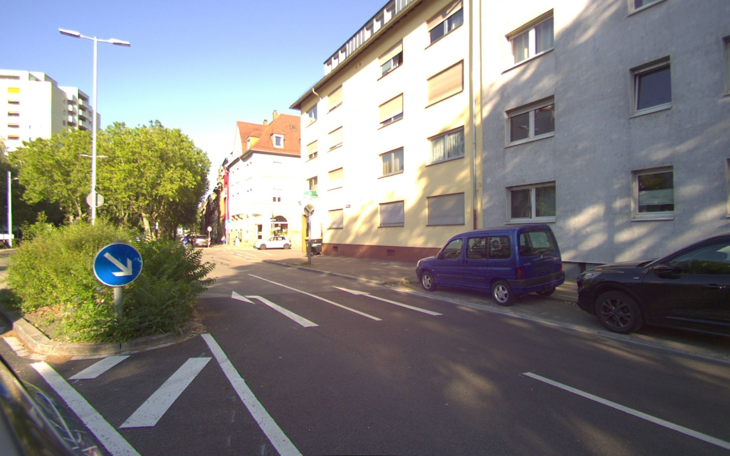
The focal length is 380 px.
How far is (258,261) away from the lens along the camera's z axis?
25860 millimetres

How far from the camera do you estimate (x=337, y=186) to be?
26341mm

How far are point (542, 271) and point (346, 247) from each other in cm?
1725

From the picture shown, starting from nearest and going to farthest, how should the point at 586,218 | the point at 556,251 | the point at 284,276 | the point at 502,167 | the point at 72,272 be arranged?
the point at 72,272 < the point at 556,251 < the point at 586,218 < the point at 502,167 < the point at 284,276

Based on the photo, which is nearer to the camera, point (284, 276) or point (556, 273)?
point (556, 273)

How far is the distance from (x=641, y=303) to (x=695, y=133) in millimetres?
5829

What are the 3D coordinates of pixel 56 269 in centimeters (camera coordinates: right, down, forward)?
(-533, 74, 668)

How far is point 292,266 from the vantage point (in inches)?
787

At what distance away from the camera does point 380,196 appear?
21.3 m

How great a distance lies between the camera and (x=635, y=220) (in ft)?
33.7

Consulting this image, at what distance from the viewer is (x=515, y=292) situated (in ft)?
27.6

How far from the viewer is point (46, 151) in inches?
1656

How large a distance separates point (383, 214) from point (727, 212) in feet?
47.6

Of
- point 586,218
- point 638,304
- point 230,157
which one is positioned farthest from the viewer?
point 230,157

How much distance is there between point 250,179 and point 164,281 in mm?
43930

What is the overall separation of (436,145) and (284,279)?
365 inches

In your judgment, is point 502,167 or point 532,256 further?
point 502,167

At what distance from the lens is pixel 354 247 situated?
24.0 metres

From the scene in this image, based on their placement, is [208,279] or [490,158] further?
[490,158]

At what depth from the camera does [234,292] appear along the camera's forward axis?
10387 millimetres

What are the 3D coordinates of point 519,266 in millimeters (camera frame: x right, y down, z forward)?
(3494, 831, 8250)

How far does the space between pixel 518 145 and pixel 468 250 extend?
595 centimetres

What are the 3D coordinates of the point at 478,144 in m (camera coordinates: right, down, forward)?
(4.76, -3.20, 15.21)
